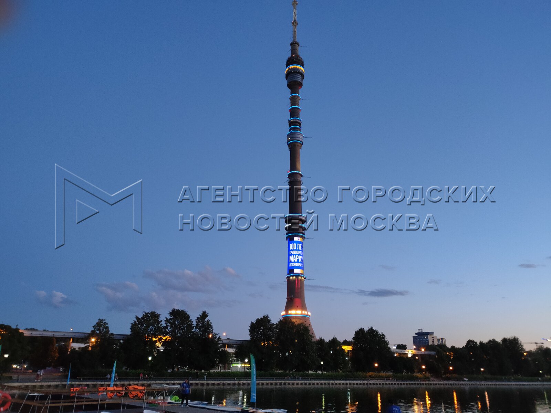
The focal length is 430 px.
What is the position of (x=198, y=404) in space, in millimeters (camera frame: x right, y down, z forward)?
(-6917, 17733, 38625)

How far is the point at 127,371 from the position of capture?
7788cm

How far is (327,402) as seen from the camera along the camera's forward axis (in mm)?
59188

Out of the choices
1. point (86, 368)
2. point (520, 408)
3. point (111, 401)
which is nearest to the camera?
point (111, 401)

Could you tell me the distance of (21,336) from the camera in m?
77.1

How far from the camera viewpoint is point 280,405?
50.3 m

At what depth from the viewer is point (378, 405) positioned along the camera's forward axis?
2255 inches

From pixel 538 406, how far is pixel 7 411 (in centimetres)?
7067

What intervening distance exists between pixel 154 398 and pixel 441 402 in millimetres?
47016

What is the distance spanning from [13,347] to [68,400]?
52631 millimetres

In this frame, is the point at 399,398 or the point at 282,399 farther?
the point at 399,398

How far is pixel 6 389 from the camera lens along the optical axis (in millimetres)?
43188

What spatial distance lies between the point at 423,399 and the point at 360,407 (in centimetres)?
2456

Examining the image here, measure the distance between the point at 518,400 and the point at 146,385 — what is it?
63490 mm

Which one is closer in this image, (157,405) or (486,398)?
(157,405)

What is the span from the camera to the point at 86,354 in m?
78.3

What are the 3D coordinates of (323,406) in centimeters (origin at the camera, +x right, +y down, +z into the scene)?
(596, 2485, 5356)

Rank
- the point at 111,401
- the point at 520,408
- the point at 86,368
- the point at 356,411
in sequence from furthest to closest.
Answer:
the point at 86,368, the point at 520,408, the point at 356,411, the point at 111,401

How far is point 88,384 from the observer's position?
207ft

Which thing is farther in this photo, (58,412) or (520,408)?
(520,408)

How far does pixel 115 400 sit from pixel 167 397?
1430 cm

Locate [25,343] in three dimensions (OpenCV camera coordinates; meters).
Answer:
(-45.29, 24.81, 78.25)

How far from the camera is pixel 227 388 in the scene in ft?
256
